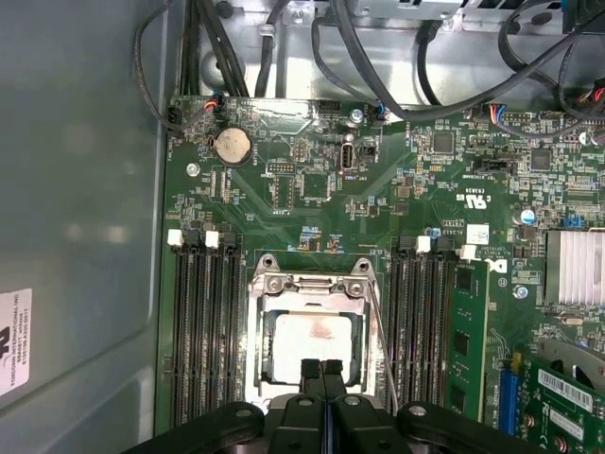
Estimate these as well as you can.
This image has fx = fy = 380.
Prompt: What's the spatial distance between the point at <275, 131> and the point at pixel <311, 283>?
Response: Roughly 9.0 cm.

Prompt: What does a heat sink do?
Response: Draws heat away from components

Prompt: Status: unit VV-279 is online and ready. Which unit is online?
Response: The unit that is online is VV-279.

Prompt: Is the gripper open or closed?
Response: It looks closed.

Prompt: i need the depth for the point at <406, 223>
Response: Roughly 21.9 cm.

Prompt: Distance of the point at <475, 126> from the lens?
Response: Roughly 21.9 cm.

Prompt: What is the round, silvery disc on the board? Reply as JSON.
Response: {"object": "coin cell battery"}

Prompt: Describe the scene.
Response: A green circuit board sits inside a metal computer case, with black cables running along the top. A processor socket is near the middle, with memory slots on both sides. A black gripper reaches in from the bottom of the view.

